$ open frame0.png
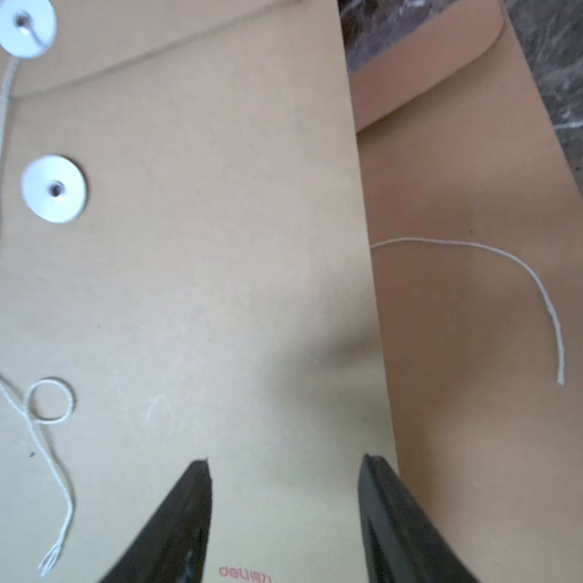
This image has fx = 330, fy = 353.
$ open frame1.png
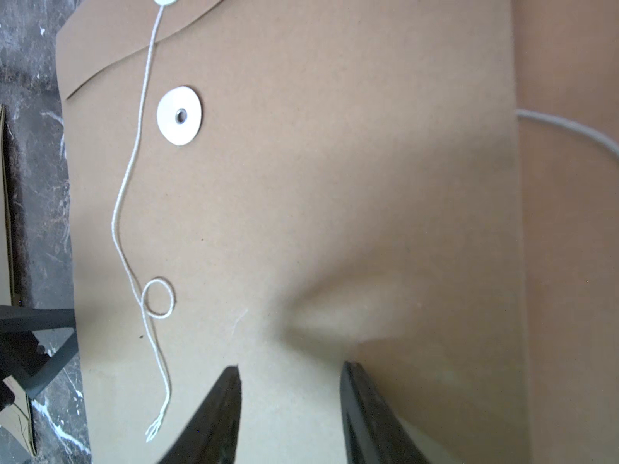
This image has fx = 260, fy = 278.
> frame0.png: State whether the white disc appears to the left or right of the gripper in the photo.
left
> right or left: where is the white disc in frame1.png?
left
